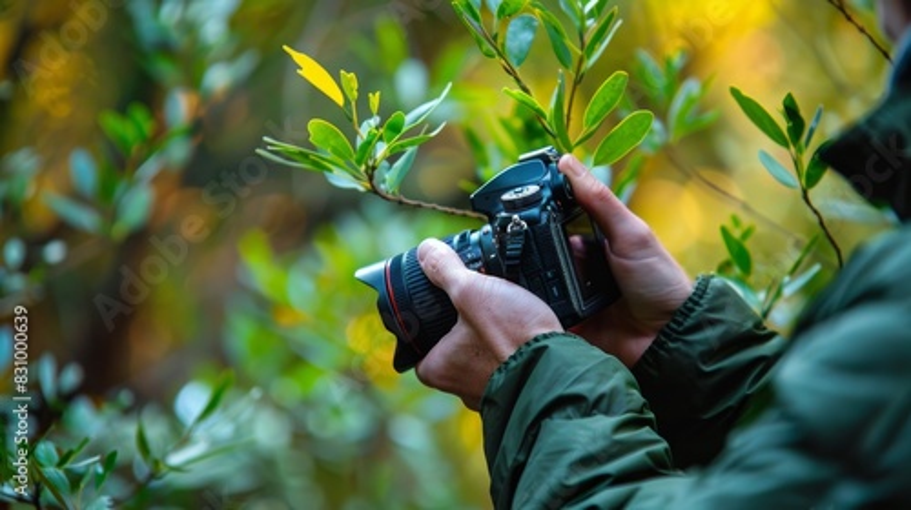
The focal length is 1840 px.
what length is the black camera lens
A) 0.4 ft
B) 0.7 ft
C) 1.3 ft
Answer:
A
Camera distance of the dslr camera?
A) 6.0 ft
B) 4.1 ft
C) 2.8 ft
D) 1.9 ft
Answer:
B
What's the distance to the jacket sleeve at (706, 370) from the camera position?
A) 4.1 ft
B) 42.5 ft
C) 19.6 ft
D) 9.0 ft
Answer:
A
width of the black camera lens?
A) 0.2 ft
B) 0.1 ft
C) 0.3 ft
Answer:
A
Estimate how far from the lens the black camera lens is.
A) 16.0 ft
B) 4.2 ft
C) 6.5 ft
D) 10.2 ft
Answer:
B
